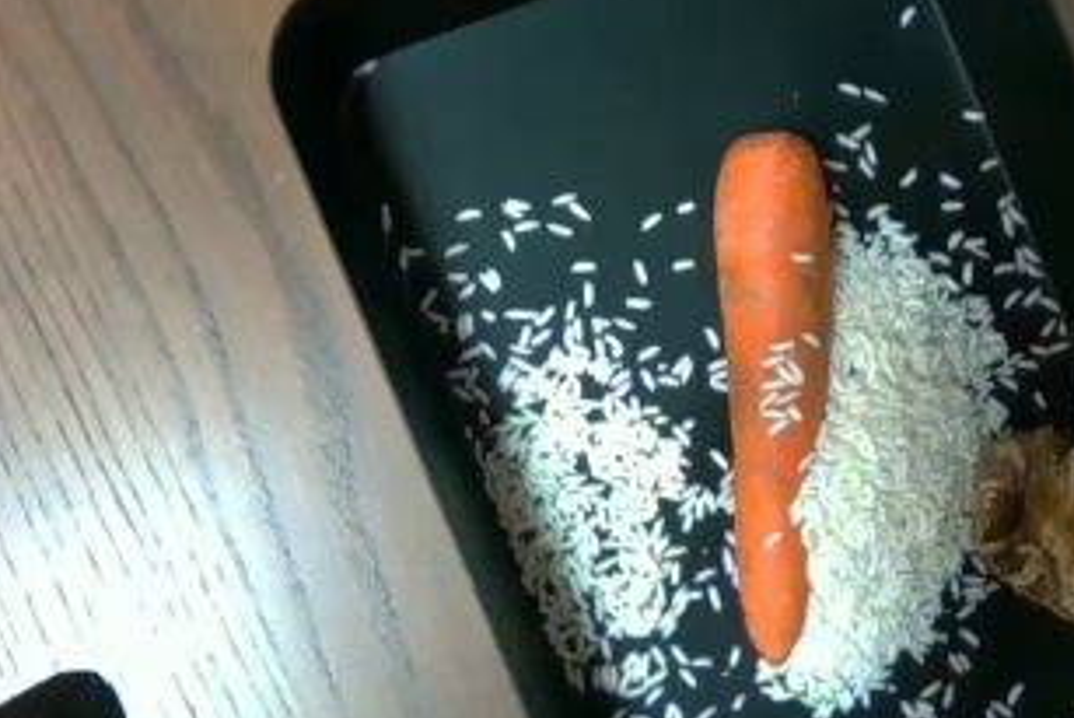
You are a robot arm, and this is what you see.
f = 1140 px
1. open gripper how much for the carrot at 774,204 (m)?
Approximately 0.023 meters.
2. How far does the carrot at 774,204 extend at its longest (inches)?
Approximately 5.0 inches.
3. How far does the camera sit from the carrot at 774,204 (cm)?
Approximately 28.6 centimeters.
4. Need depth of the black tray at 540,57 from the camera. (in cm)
Approximately 30.5 centimeters.
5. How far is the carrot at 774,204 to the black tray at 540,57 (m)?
Approximately 0.076 meters.
